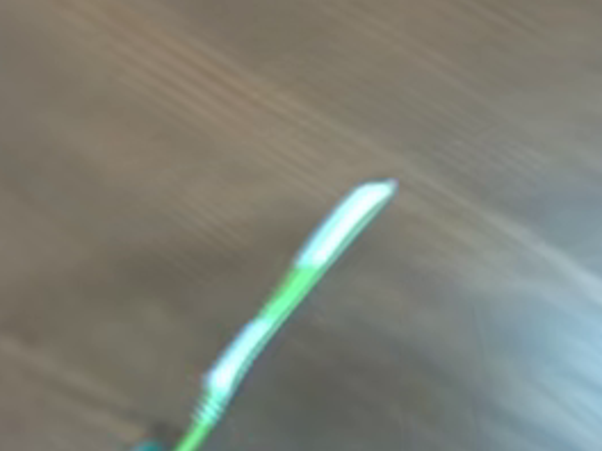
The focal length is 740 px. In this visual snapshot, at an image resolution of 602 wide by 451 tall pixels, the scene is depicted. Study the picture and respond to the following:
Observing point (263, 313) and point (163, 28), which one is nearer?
point (263, 313)

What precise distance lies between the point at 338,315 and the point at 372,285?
20 millimetres

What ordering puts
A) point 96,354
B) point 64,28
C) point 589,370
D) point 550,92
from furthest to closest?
point 64,28 > point 96,354 > point 550,92 > point 589,370

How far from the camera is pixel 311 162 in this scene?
0.347 meters

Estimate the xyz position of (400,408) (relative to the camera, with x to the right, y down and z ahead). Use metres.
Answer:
(0.044, 0.081, 0.321)

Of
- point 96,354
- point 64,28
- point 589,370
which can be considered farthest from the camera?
point 64,28

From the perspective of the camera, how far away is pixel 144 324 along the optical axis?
352 millimetres

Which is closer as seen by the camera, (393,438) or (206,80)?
(393,438)

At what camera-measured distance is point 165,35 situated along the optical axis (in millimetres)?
372

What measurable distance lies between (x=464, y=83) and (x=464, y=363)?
12.8 centimetres

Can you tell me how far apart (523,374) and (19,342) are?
0.233 meters

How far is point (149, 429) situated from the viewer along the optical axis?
343mm

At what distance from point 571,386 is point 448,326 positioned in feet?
0.195

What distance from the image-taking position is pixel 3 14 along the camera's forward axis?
15.41 inches

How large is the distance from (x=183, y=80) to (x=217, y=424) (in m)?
0.162

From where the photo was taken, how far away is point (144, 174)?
1.192ft

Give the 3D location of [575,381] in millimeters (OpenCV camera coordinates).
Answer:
(120, 68, 307)

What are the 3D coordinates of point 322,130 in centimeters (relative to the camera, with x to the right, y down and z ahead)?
(1.1, -4.4, 34.9)

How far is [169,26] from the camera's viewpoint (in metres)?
0.373

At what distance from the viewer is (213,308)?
34.6cm

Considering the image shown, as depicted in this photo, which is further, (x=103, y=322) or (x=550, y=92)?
(x=103, y=322)

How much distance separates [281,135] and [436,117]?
72 mm

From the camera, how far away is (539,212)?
32.2cm
